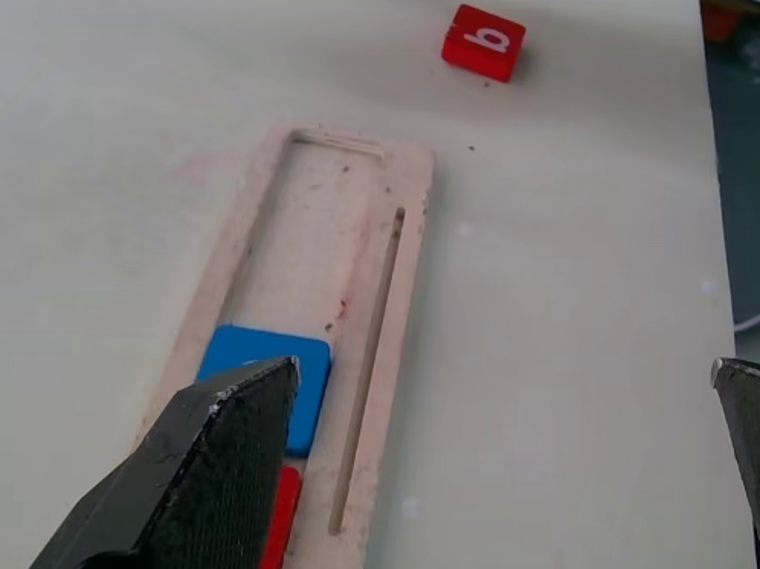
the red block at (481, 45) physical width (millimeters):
30
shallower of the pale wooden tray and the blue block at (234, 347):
blue block
